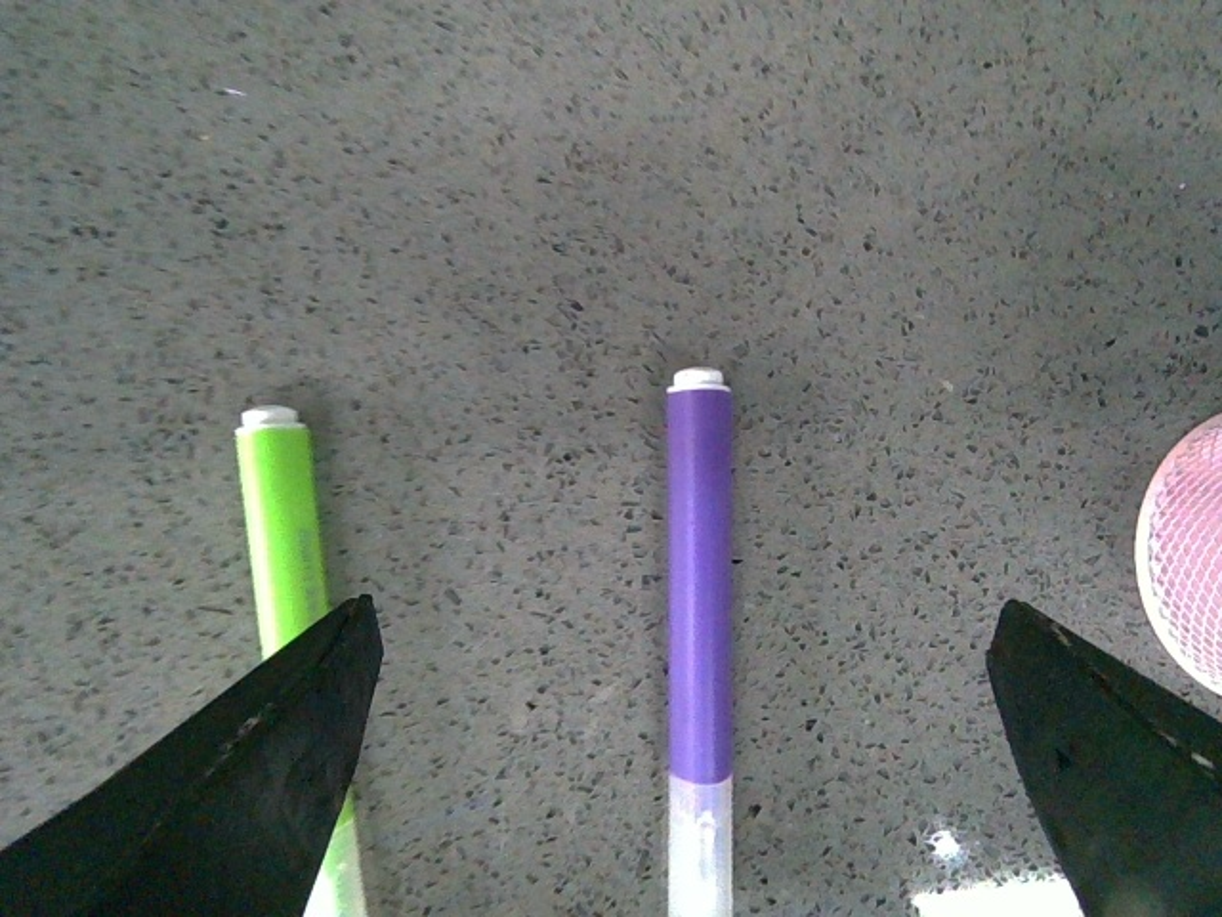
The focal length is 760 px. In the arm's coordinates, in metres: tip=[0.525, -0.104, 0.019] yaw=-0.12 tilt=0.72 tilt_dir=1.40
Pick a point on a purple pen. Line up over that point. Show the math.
Purple pen: at (703, 610)
Where the gripper would land: (621, 624)
Error right in the image ≈ 0.018 m
Error up in the image ≈ 0.003 m
Image right, in the arm's axes = (cos(yaw), sin(yaw)) = (cos(-0.12), sin(-0.12)) = (0.993, -0.120)
Image up, in the arm's axes = (-sin(yaw), cos(yaw)) = (0.120, 0.993)
Move = error right · image right + error up · image up = 0.018 · (0.993, -0.120) + 0.003 · (0.120, 0.993) = (0.018, 0.001) m
New position = tip + move = (0.525, -0.104) + (0.018, 0.001) = (0.543, -0.103) m
Length of the move = √(0.018² + 0.001²) = 0.018 m
Already lined up (within 0.02 m)? 0.018 < 0.02, so yes
